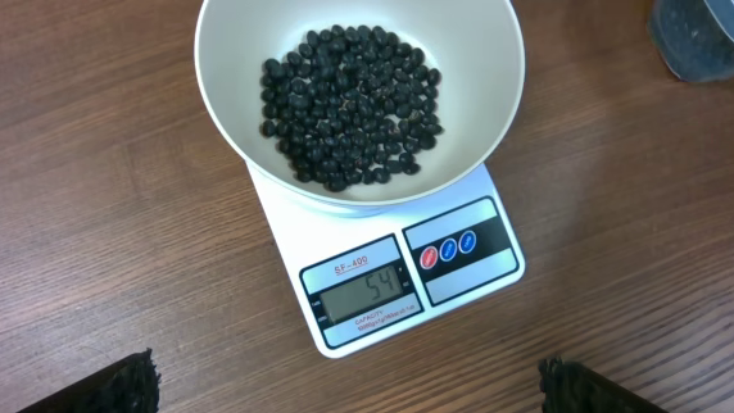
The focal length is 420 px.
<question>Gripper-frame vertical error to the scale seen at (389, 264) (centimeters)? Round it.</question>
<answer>down 7 cm</answer>
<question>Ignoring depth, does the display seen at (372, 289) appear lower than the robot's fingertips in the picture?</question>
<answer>no</answer>
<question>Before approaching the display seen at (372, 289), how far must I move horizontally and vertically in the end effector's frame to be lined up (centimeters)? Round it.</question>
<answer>right 1 cm / down 8 cm</answer>
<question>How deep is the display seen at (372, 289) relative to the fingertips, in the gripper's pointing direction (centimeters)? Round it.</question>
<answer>roughly 16 cm</answer>
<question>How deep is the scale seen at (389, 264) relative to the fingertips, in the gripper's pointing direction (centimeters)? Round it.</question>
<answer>roughly 17 cm</answer>
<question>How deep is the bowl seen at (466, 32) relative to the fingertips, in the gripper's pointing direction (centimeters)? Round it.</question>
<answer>roughly 21 cm</answer>
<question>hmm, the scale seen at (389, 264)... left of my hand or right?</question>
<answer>right</answer>
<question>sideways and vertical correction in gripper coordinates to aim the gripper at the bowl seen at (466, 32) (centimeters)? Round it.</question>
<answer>right 6 cm / up 7 cm</answer>
